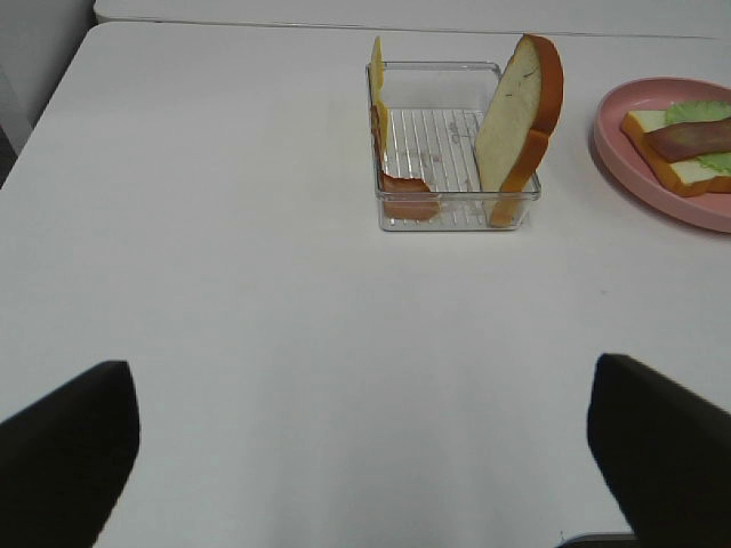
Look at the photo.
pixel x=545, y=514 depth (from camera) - 33 centimeters
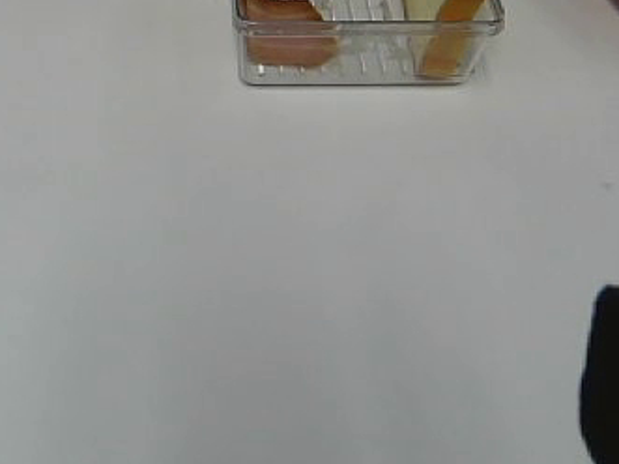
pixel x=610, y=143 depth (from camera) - 48 centimeters
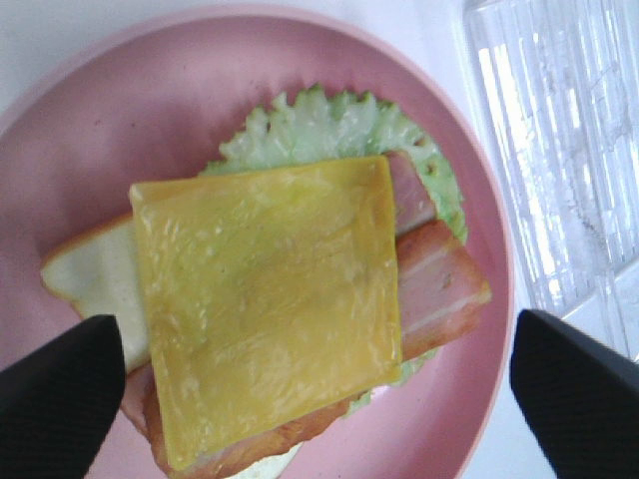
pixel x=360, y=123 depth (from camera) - 18 centimeters
